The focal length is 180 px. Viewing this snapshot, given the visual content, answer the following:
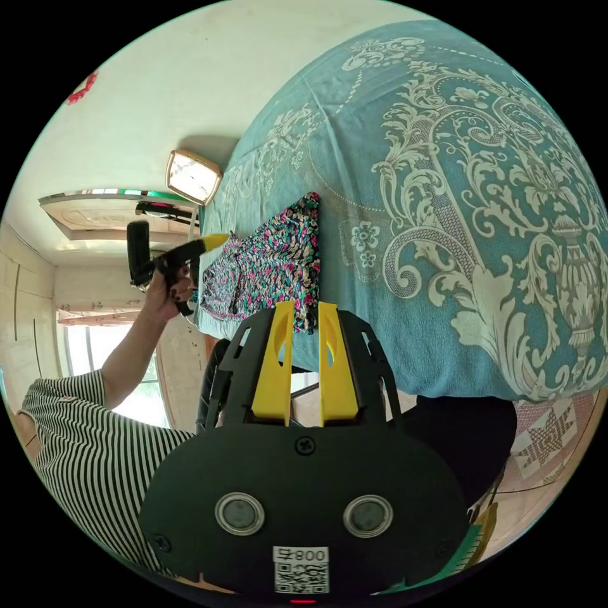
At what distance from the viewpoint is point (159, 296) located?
0.869ft

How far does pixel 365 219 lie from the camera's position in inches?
7.76

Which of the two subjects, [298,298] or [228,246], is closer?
[298,298]

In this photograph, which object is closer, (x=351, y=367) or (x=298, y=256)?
(x=351, y=367)

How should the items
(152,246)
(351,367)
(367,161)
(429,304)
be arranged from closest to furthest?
(351,367) < (429,304) < (367,161) < (152,246)

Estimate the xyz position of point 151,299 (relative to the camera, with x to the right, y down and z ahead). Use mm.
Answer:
(-282, -18, 258)

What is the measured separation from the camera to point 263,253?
0.368m

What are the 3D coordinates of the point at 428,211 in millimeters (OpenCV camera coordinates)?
(126, -98, 138)

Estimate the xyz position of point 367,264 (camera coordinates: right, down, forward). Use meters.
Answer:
(0.074, -0.052, 0.194)

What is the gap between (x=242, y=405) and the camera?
0.060 meters

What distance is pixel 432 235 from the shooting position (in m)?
0.138

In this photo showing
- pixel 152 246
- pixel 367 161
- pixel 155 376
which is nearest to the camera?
pixel 367 161

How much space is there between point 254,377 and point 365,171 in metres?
0.265

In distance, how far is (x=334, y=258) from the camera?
0.233 metres

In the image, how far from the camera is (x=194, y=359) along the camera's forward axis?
2.901m

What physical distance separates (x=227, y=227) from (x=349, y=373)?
745mm

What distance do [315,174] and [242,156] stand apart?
0.606 meters

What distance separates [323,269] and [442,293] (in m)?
0.156

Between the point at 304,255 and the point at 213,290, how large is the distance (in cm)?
61.3

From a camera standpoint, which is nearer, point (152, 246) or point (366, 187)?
point (366, 187)

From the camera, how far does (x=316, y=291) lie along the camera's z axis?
0.805 ft

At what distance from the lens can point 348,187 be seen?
213 mm

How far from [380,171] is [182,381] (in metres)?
3.792
